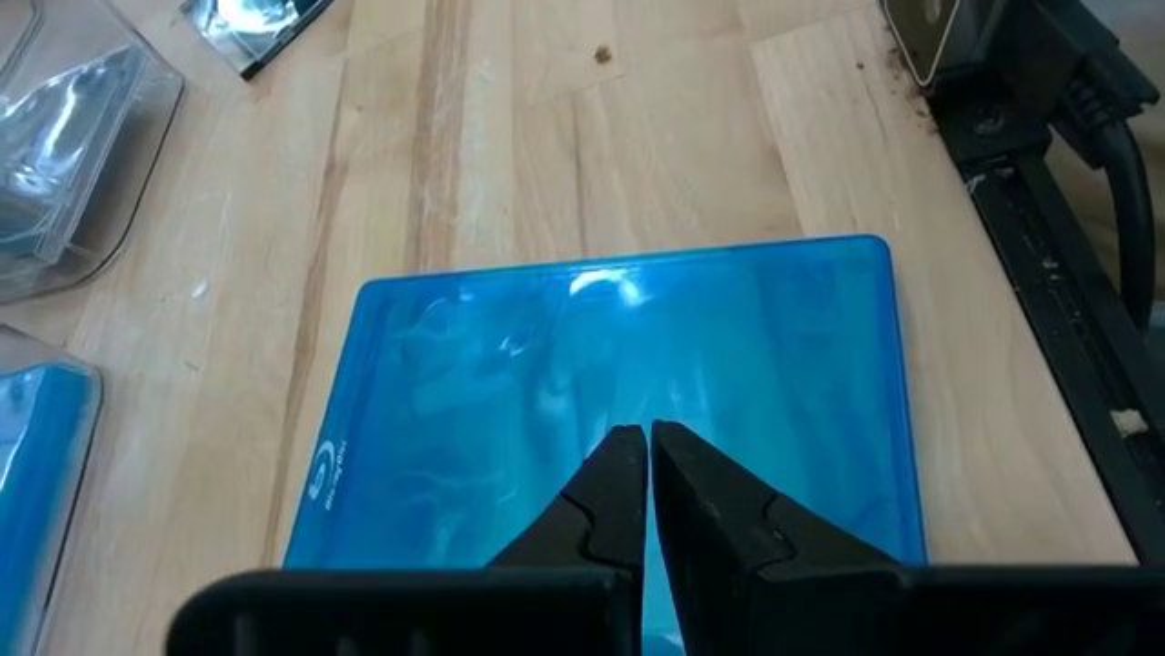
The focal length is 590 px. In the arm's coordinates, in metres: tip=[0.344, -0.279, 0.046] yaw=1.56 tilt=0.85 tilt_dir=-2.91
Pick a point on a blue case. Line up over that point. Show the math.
Blue case: pixel (730, 339)
Where the gripper would land: (679, 494)
Error right in the image ≈ 0.018 m
Error up in the image ≈ 0.037 m
Image right, in the arm's axes = (cos(yaw), sin(yaw)) = (cos(1.56), sin(1.56)) = (0.011, 1.000)
Image up, in the arm's axes = (-sin(yaw), cos(yaw)) = (-1.000, 0.011)
Move = error right × image right + error up × image up = 0.018 × (0.011, 1.000) + 0.037 × (-1.000, 0.011) = (-0.037, 0.018) m
Goal = tip + move = (0.344, -0.279) + (-0.037, 0.018) = (0.307, -0.261) m
Length of the move = √((-0.037)² + 0.018²) = 0.041 m
Lined up to begin with (within 0.02 m)? 0.041 ≥ 0.02, so no
